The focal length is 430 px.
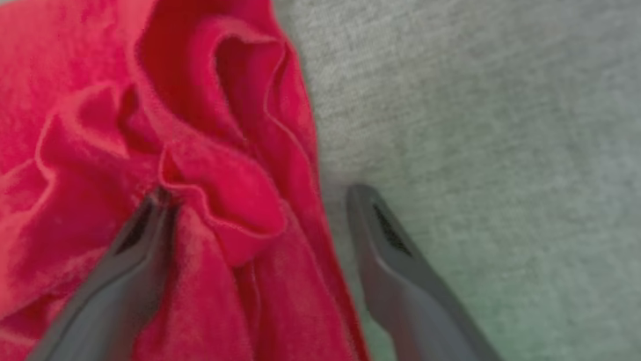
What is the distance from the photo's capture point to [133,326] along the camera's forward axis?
7.6 centimetres

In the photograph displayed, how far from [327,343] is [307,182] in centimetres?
3.5

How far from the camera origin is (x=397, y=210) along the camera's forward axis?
96 millimetres

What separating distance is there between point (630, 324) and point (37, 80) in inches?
5.56

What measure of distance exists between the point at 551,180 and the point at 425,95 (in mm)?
30

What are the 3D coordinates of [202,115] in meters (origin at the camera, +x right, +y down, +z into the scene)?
(-0.025, -0.014, 0.091)

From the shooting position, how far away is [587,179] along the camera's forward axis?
0.306 ft

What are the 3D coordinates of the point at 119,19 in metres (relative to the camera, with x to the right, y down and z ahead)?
(-0.046, -0.037, 0.093)

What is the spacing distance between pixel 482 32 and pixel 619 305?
62mm

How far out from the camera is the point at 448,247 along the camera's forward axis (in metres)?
0.096

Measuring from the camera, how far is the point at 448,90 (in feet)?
0.307

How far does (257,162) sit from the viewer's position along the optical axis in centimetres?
9.3

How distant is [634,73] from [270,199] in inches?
2.97

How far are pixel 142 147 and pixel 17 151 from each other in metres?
0.036

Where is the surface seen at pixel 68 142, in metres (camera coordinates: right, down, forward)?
(-0.057, -0.009, 0.091)

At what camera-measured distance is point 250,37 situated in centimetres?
9.0

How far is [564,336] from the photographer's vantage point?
0.096 metres

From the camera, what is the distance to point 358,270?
0.091 metres
